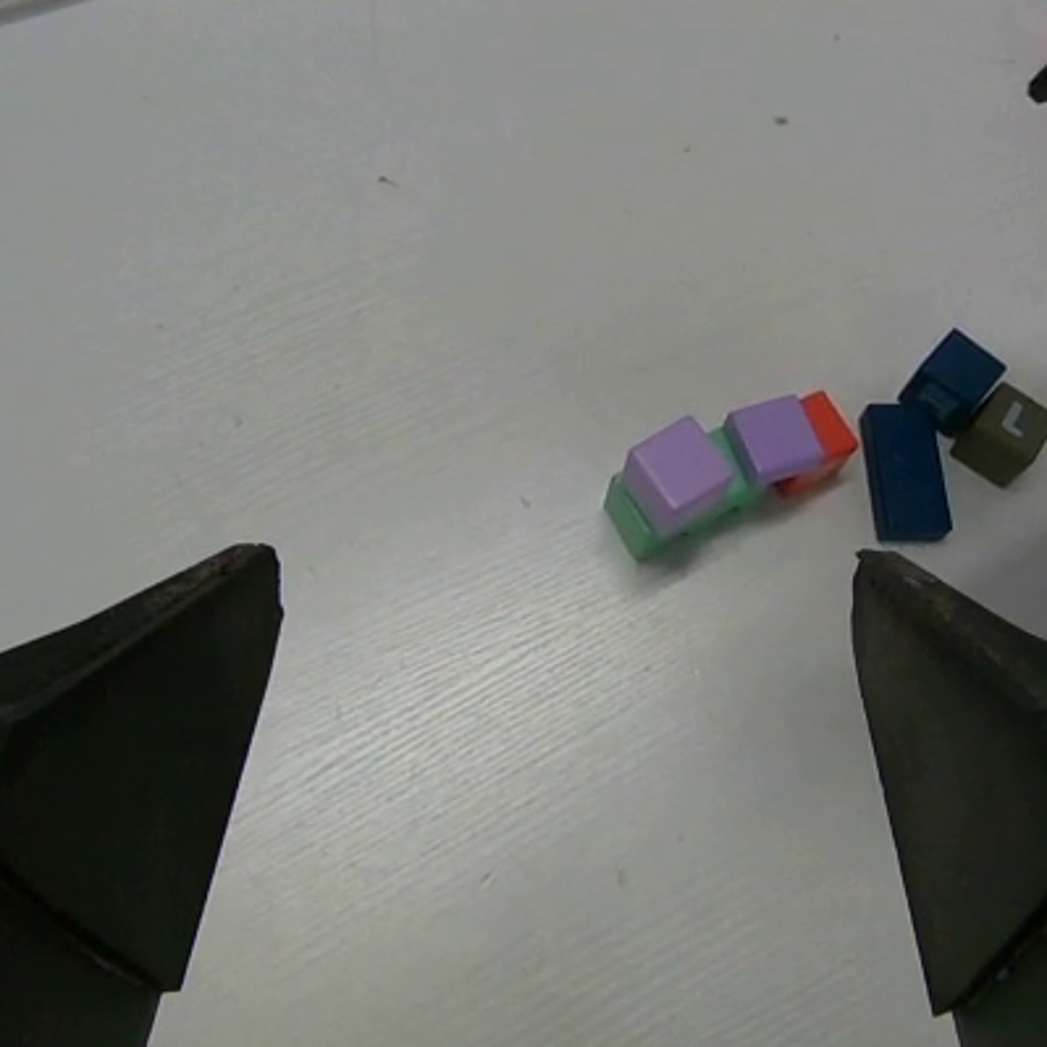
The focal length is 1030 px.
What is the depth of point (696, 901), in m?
0.38
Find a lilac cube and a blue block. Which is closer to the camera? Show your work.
Lilac cube: pixel (678, 473), depth ~ 38.0 cm
Blue block: pixel (959, 379), depth ~ 44.6 cm
Comparison: 38.0 < 44.6
Closer: lilac cube
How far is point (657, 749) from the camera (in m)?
0.40
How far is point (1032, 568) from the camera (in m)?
0.44
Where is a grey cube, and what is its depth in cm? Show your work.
Position in the image: (1011, 431)
Edge pixels: (980, 472), (1032, 399)
Apparent span = sqrt((1032 - 980)**2 + (472 - 399)**2) = 90 px
True span ~ 3.8 cm
Distance = focal length * true span / apparent span = 1030 * 3.8 / 90 = 43.5 cm
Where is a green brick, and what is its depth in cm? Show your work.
Position in the image: (625, 513)
Edge pixels: (607, 492), (654, 555)
Apparent span = sqrt((654 - 607)**2 + (555 - 492)**2) = 79 px
True span ~ 3.2 cm
Distance = focal length * true span / apparent span = 1030 * 3.2 / 79 = 41.7 cm
